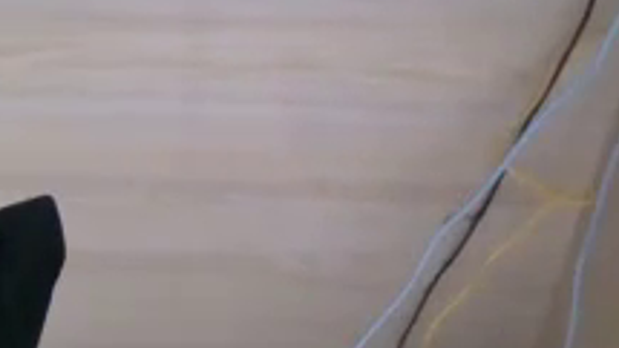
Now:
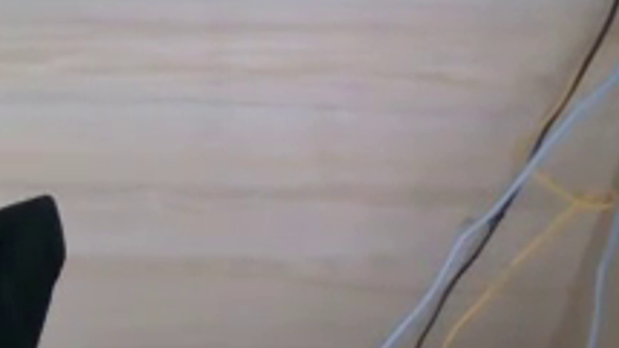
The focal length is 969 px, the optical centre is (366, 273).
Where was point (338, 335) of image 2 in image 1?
[321, 331]
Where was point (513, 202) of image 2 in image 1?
[493, 199]
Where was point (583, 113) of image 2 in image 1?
[561, 110]
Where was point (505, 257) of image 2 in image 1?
[486, 254]
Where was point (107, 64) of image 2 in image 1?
[86, 59]
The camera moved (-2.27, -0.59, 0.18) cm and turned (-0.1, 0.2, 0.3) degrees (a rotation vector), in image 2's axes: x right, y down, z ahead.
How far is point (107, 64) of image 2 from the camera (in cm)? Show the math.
In image 1: (86, 59)
Lens distortion: small
With the camera's turn undone = (86, 59) rotated by (0.1, -0.2, -0.3) degrees = (81, 58)
Parallax in x = 81 - 107 = -26 px
Pixels from centre = 81 - 366 = -285 px
Depth = (focal length * move right - pixels from centre * move ahead) / parallax = (969 * (-2.27) - (-285) * 0.18) / (-26) = (-2199.63 - (-51.3)) / (-26) = -2148.33 / (-26) = 82.6 cm
